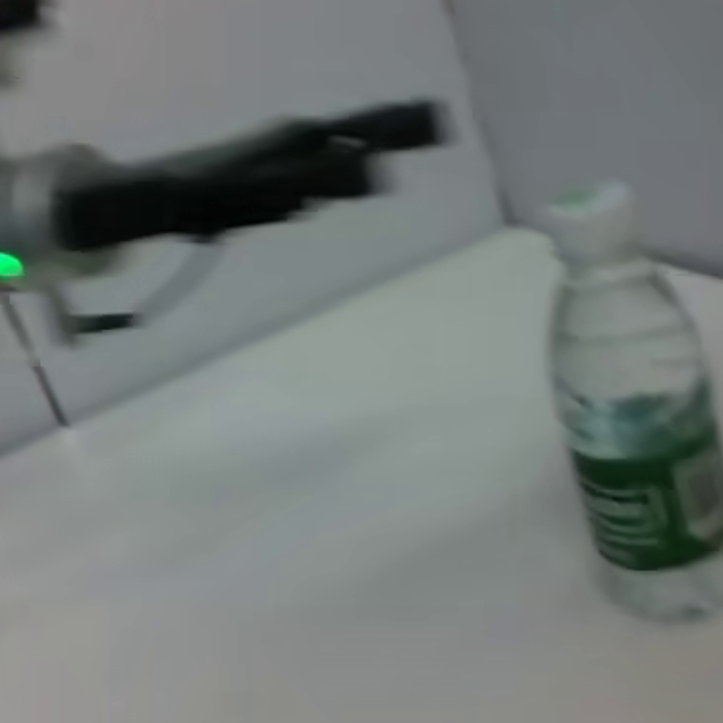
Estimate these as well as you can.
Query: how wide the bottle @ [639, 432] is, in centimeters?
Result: About 6 centimeters.
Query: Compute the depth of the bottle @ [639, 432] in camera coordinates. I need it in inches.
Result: About 17 inches.
